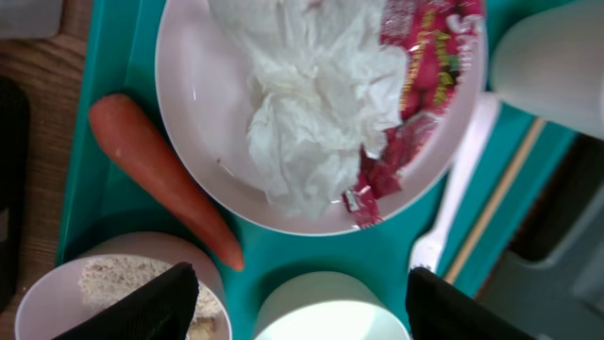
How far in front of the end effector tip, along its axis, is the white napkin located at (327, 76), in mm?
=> 82 mm ahead.
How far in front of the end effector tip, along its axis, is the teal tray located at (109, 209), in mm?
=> 100 mm ahead.
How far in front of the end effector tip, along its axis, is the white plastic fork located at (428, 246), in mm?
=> 117 mm ahead.
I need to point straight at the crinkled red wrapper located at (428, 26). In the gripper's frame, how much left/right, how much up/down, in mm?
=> Shift 58 mm to the right and 70 mm up.
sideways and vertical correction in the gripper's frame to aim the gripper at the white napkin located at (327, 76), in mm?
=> The alignment correction needed for the white napkin located at (327, 76) in the tool frame is 13 mm to the right and 48 mm up.
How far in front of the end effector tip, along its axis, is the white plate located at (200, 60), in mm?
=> 114 mm ahead.
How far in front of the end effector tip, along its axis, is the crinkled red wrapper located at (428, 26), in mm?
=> 83 mm ahead.
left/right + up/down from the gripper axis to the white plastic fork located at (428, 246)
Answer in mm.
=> The alignment correction needed for the white plastic fork located at (428, 246) in the tool frame is 99 mm to the right and 85 mm down.
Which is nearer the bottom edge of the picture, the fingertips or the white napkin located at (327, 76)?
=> The fingertips are nearer the bottom of the picture than the white napkin located at (327, 76).
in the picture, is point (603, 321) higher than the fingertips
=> No.
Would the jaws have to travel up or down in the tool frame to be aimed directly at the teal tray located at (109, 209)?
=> In the gripper's own frame, pointing straight at the teal tray located at (109, 209) requires the gripper to move down.
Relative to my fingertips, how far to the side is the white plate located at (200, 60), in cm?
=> Close to 5.8 cm to the left.
